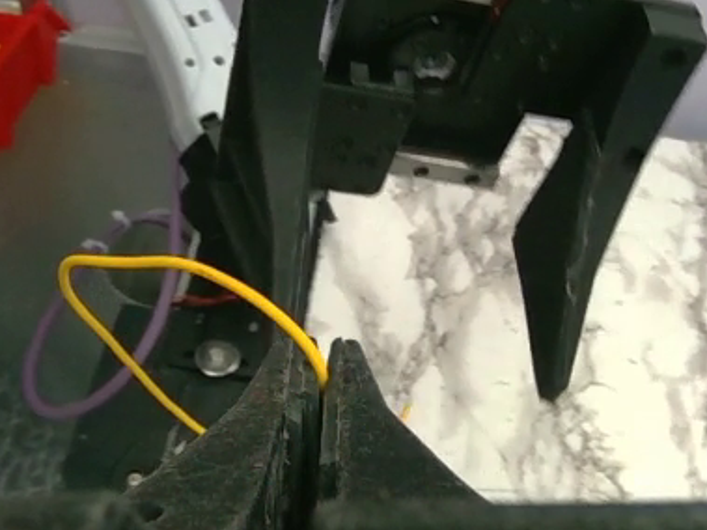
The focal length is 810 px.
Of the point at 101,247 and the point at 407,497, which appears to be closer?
the point at 407,497

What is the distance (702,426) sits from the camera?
56.5 centimetres

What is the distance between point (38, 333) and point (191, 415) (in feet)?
0.406

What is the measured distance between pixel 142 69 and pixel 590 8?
0.607 m

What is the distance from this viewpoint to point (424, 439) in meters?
0.540

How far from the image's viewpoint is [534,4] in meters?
0.233

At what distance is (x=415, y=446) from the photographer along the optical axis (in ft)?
0.305

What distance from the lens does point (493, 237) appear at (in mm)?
669

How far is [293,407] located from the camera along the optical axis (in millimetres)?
106

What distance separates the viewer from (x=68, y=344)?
0.557m

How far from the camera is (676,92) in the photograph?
24.1 cm

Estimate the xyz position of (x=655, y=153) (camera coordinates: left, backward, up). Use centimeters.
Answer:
(-28.5, -76.1, 10.5)

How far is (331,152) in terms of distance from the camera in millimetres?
274

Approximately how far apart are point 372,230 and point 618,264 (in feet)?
0.668

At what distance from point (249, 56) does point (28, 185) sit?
0.493 metres

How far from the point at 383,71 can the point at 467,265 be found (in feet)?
1.305

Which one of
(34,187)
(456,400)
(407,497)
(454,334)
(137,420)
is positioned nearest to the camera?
(407,497)

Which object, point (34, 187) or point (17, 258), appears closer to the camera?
point (17, 258)

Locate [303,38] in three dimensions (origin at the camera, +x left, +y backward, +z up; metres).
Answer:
(0.014, -0.218, 0.061)

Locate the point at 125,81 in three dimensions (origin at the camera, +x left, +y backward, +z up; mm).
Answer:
(213, -754, 172)

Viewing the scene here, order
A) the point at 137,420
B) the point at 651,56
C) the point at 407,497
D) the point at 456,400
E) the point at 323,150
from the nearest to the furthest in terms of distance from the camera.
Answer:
1. the point at 407,497
2. the point at 651,56
3. the point at 323,150
4. the point at 137,420
5. the point at 456,400

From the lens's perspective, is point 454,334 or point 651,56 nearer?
point 651,56

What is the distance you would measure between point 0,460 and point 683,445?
0.448 m
